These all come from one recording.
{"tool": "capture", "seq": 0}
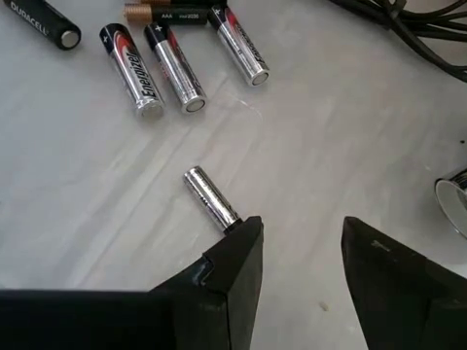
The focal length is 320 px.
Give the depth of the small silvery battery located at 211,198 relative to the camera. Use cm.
about 14.7 cm
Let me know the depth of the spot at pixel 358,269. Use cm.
about 8.3 cm
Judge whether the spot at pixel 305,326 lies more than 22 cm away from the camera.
no
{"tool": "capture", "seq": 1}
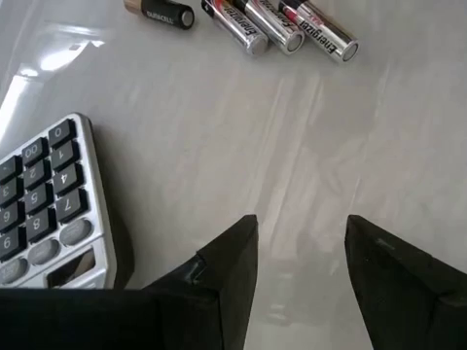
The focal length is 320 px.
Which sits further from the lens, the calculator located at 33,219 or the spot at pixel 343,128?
the calculator located at 33,219
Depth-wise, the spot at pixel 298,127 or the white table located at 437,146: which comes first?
the white table located at 437,146
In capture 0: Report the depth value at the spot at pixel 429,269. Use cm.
about 6.3 cm
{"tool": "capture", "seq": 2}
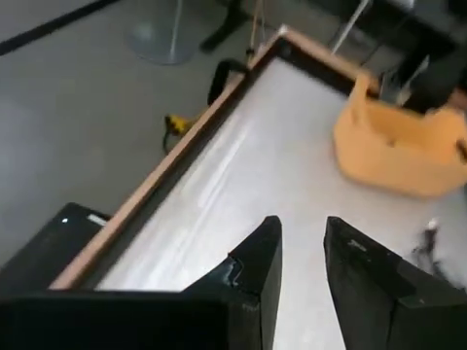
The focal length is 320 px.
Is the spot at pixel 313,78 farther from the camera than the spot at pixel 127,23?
no
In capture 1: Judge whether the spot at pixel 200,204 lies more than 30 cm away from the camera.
no
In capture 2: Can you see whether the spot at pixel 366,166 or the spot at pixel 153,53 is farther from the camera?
the spot at pixel 153,53
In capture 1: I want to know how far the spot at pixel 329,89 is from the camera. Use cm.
about 15.7 cm
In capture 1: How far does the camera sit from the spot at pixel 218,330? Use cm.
about 6.1 cm
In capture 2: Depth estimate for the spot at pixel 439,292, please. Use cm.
about 5.4 cm
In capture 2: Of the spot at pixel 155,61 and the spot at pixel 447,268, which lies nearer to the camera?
the spot at pixel 447,268
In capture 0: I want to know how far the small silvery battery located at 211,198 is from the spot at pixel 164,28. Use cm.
about 9.3 cm
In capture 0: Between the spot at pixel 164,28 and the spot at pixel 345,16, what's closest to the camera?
the spot at pixel 164,28
